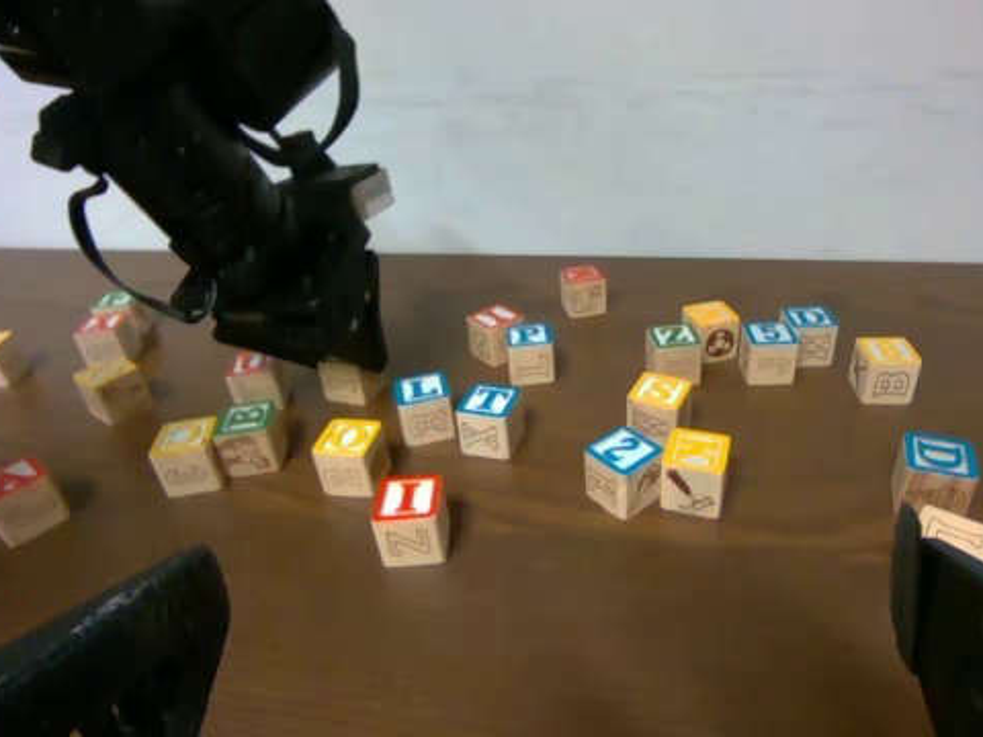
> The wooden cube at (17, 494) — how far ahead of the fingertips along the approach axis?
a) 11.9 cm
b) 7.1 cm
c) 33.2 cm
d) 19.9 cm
d
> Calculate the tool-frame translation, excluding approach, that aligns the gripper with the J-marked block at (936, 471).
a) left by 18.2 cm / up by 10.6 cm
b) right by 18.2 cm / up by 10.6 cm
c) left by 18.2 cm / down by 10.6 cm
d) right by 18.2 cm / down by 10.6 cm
d
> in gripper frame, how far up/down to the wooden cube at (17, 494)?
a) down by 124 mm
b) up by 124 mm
a
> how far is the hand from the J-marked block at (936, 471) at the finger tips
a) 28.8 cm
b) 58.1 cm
a
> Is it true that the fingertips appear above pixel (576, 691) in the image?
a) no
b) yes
b
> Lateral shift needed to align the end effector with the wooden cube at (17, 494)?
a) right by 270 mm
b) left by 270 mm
b
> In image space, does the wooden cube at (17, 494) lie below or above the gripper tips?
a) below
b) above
b
